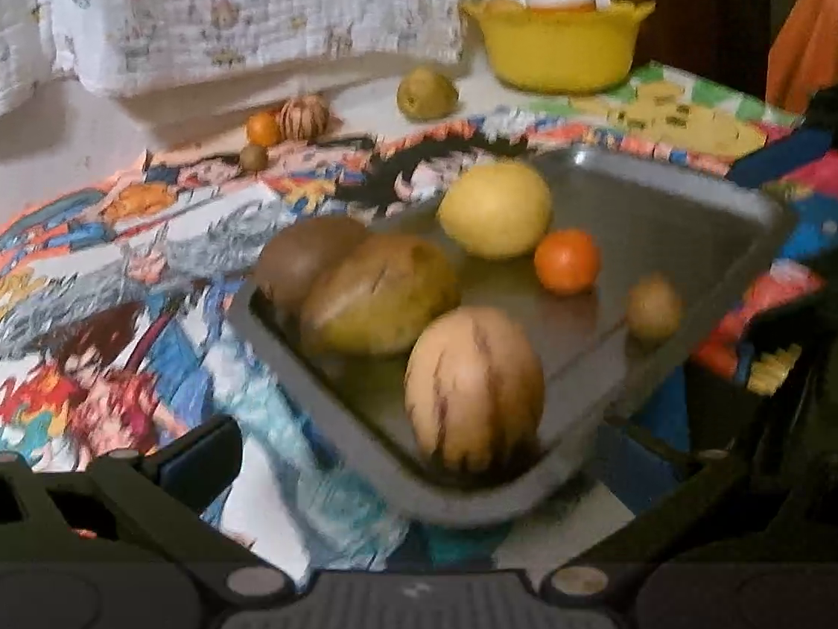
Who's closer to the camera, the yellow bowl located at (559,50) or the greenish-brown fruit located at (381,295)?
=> The greenish-brown fruit
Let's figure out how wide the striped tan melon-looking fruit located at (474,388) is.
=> 0.047 m
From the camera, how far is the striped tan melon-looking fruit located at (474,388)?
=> 0.169 m
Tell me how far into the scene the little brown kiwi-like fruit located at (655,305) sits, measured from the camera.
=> 0.221 m
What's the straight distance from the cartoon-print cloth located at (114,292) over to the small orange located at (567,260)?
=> 0.271 m
